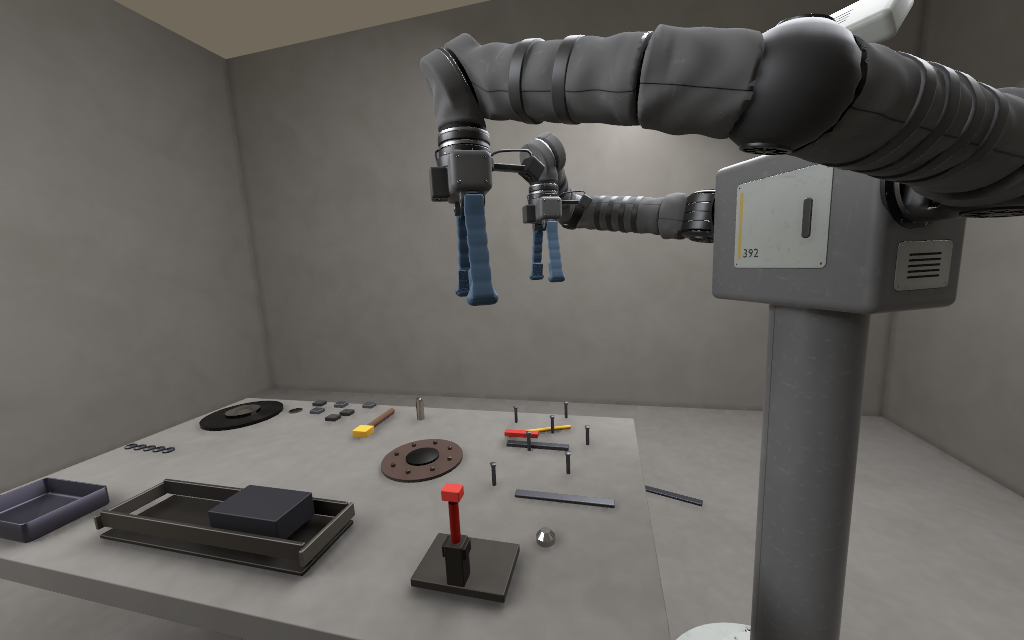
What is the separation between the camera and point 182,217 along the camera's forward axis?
9.713 feet

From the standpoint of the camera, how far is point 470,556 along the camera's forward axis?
0.66 metres

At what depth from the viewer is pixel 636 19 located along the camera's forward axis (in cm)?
252.0

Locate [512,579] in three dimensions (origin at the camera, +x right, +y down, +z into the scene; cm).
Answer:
(0.1, 43.8, 63.8)

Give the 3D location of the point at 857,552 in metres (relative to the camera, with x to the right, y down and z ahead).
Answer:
(1.293, 0.870, 1.415)

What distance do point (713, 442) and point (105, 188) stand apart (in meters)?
4.24

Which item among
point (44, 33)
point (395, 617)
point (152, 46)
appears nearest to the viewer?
point (395, 617)

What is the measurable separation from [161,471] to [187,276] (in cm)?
263.0

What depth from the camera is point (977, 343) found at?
73.93 inches

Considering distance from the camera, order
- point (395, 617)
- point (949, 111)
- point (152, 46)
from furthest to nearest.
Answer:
point (152, 46), point (395, 617), point (949, 111)

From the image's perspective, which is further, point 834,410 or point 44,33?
point 44,33

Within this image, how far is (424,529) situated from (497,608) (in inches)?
9.50

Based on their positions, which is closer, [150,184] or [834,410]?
[834,410]

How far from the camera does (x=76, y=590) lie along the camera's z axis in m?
0.70

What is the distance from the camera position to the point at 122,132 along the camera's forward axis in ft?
8.52

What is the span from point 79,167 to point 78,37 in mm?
819

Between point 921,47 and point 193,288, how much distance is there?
5.18 metres

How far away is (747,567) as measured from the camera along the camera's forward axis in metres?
1.37

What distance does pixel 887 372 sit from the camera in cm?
248.3

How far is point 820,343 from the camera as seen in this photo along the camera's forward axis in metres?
0.66

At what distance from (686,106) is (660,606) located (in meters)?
0.67

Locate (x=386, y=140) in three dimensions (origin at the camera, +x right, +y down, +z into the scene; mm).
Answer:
(-1018, -1457, 3069)
